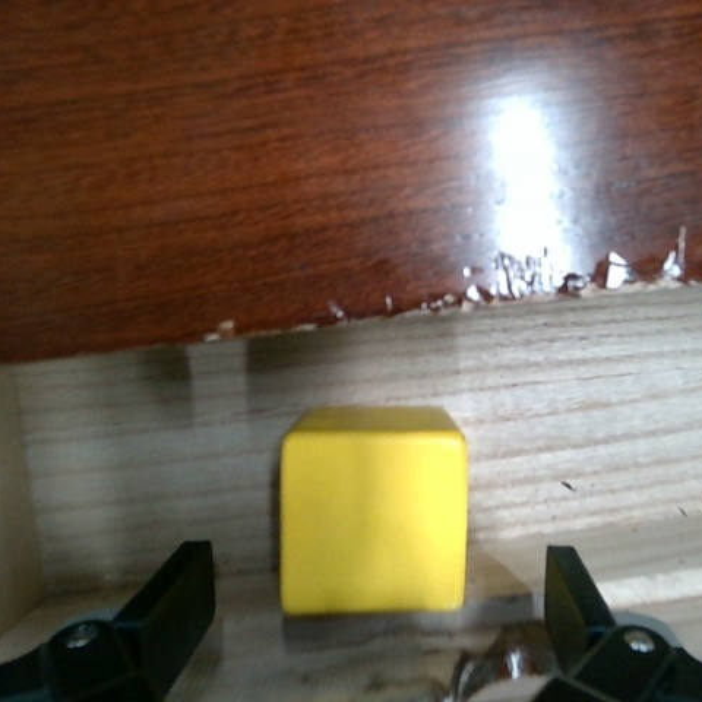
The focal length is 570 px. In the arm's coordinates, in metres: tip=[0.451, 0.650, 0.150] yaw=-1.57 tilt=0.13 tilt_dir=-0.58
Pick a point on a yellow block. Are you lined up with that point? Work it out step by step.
Yellow block: pixel (376, 509)
Where the gripper would land: (384, 559)
Gap right in the picture ≈ -0.002 m
Gap up in the picture ≈ 0.019 m
Picture right, in the arm's axes = (cos(yaw), sin(yaw)) = (cos(-1.57), sin(-1.57)) = (0.001, -1.000)
Picture up, in the arm's axes = (-sin(yaw), cos(yaw)) = (1.000, 0.001)
Move = gap right * picture right + gap up * picture up = -0.002 * (0.001, -1.000) + 0.019 * (1.000, 0.001) = (0.019, 0.002) m
Goal = tip + move = (0.451, 0.650) + (0.019, 0.002) = (0.470, 0.652) m
Length of the move = sqrt(0.019^2 + 0.002^2) = 0.019 m
Lined up (within 0.02 m)? 0.019 < 0.02, so yes
